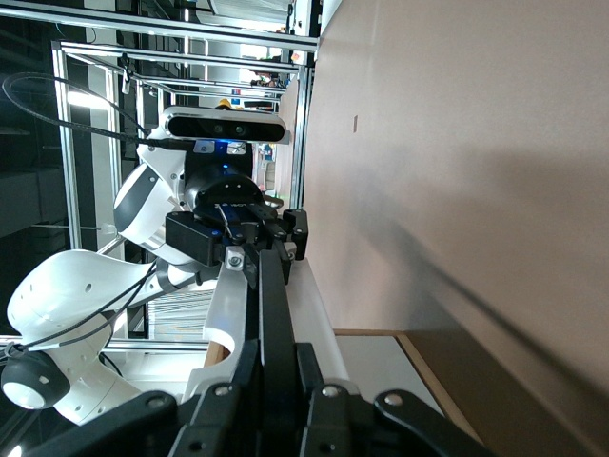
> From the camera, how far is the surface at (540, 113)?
22.7 cm.
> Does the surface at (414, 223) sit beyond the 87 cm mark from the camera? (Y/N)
N.
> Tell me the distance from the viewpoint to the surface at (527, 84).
23.9 cm.
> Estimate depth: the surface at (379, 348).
39.1 cm.
